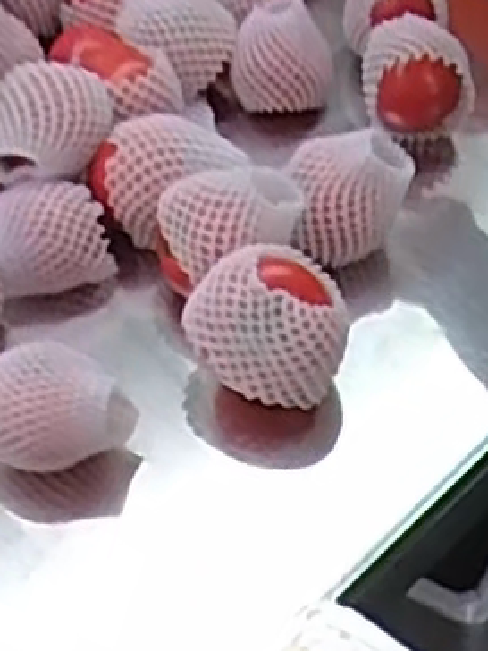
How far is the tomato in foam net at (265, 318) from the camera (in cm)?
72.0
